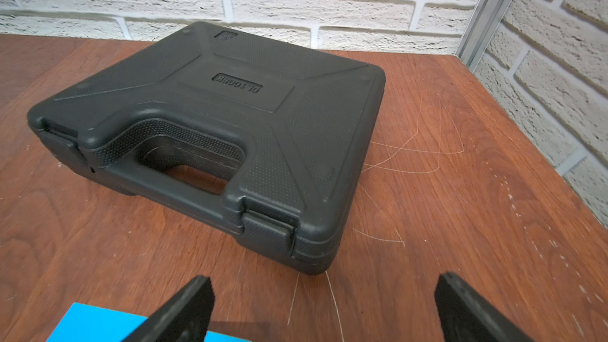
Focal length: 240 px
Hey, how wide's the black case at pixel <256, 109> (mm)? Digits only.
222
